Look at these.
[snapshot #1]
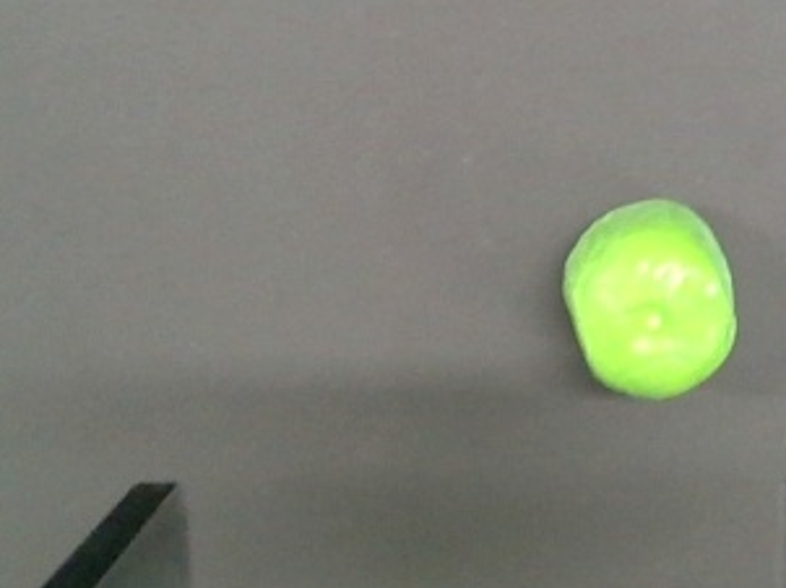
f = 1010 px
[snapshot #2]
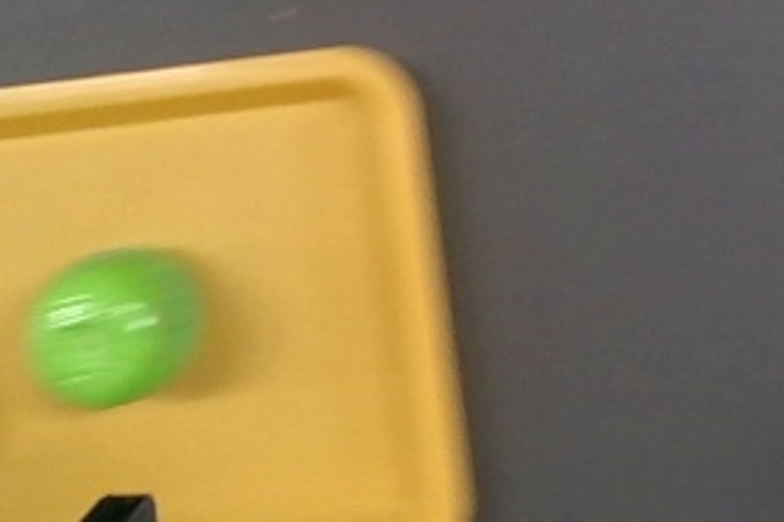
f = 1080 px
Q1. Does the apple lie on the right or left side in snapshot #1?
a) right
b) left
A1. a

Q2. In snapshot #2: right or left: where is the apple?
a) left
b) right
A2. a

